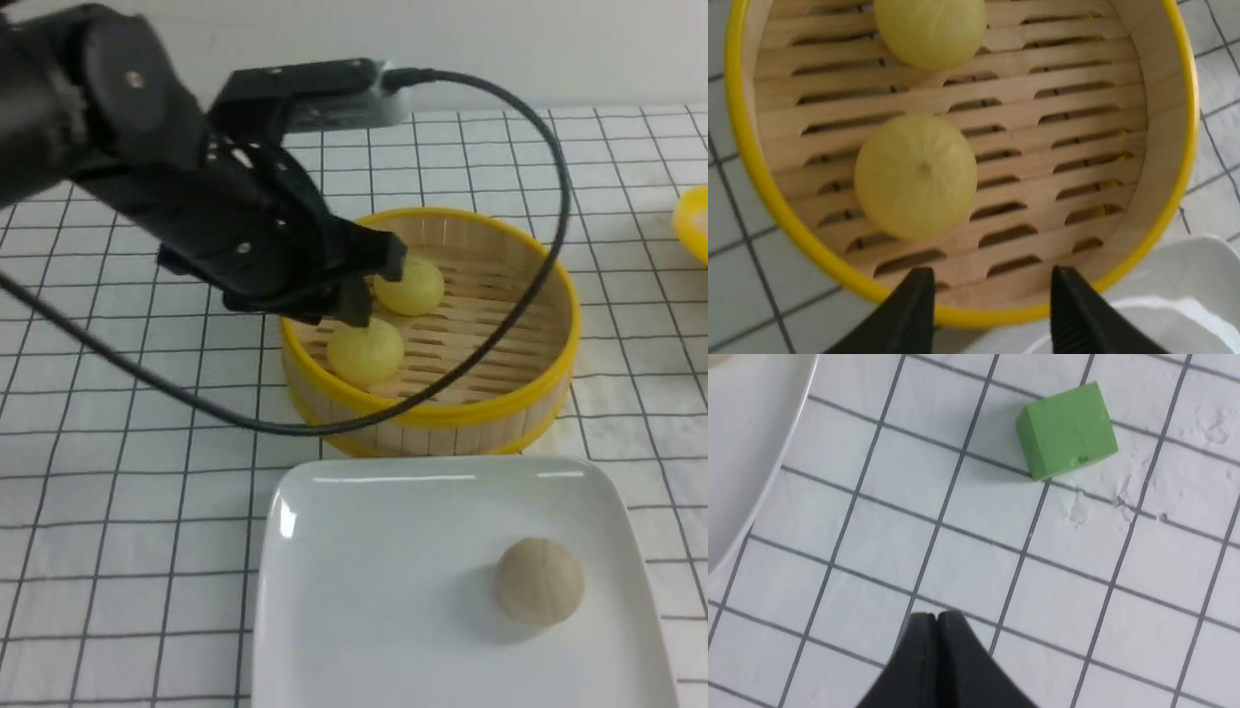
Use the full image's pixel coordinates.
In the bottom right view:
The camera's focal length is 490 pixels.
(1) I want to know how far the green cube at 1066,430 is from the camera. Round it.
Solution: 9 in
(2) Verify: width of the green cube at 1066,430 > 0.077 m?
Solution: no
